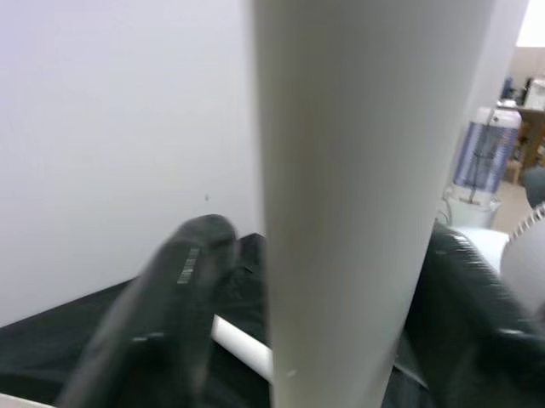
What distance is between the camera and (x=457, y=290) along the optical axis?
0.062 m

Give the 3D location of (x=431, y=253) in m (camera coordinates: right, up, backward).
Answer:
(0.031, -0.010, -0.069)

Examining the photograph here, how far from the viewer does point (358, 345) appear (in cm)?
6.8

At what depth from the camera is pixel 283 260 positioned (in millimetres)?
64

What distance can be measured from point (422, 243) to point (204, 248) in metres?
0.044

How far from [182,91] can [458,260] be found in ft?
1.634

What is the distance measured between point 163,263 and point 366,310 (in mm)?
40

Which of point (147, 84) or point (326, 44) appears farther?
point (147, 84)

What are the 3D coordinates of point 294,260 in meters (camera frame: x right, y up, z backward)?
(0.003, -0.010, -0.062)

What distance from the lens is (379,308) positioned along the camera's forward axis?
0.212 feet

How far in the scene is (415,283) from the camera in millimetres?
68

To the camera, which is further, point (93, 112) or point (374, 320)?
point (93, 112)

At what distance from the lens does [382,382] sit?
78mm

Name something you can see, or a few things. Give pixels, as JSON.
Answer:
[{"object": "leg", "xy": [358, 170]}]

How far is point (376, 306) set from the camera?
0.064m

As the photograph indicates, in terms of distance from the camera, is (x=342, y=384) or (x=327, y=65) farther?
(x=342, y=384)

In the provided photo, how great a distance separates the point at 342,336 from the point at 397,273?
1.7 cm

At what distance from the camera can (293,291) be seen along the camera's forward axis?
0.065 metres
